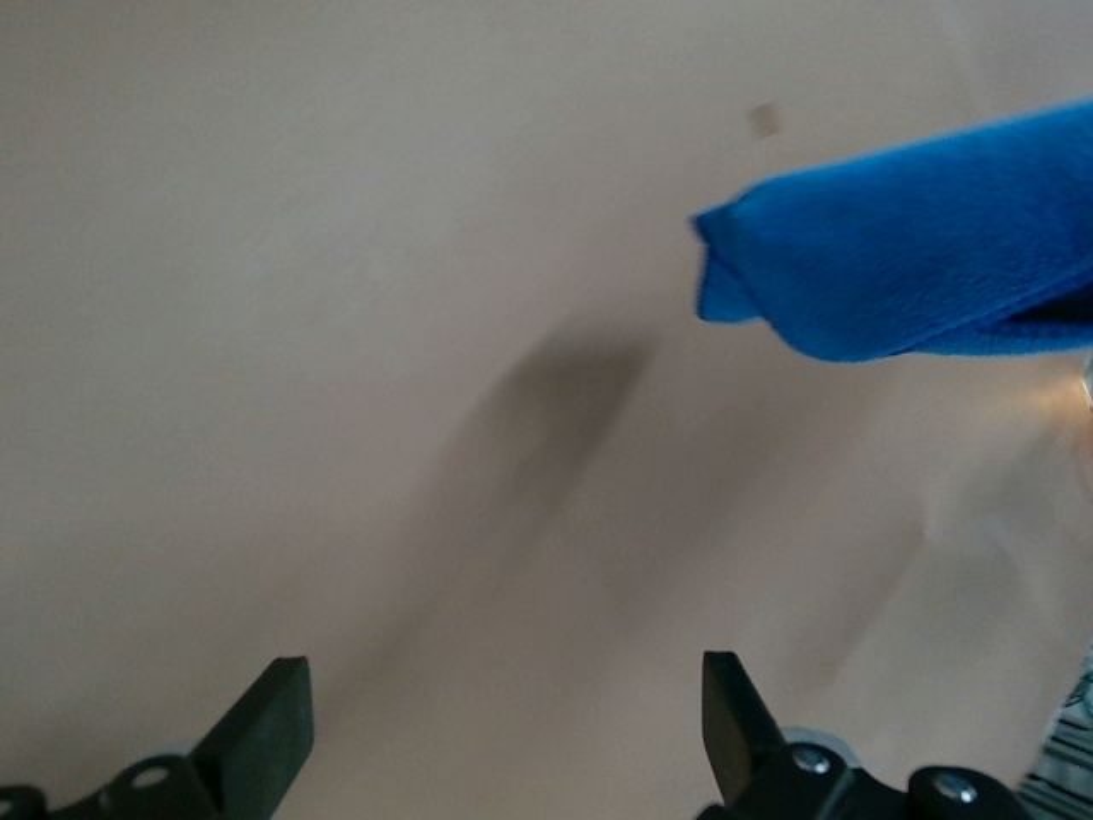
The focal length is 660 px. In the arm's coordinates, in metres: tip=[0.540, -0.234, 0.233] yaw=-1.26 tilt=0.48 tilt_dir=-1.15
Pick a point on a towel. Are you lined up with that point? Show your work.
Towel: at (950, 243)
Going straight down, the gripper lands at: (342, 515)
Gap right in the picture: about 0.181 m
Gap up in the picture: about 0.121 m
Picture right, in the arm's axes = (cos(yaw), sin(yaw)) = (cos(-1.26), sin(-1.26)) = (0.306, -0.952)
Picture up, in the arm's axes = (-sin(yaw), cos(yaw)) = (0.952, 0.306)
Move = gap right * picture right + gap up * picture up = 0.181 * (0.306, -0.952) + 0.121 * (0.952, 0.306) = (0.171, -0.135) m
Target = tip + move = (0.540, -0.234) + (0.171, -0.135) = (0.711, -0.369) m
Distance to move = sqrt(0.171^2 + (-0.135)^2) = 0.218 m
Lined up (within 0.02 m)? 0.218 >= 0.02, so no
